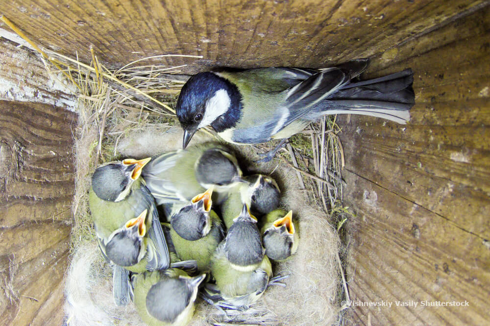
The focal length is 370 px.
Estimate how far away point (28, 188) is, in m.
0.176
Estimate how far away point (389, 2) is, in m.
0.137
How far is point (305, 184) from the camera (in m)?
0.243
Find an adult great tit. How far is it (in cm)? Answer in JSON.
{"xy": [286, 100], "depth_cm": 20.5}
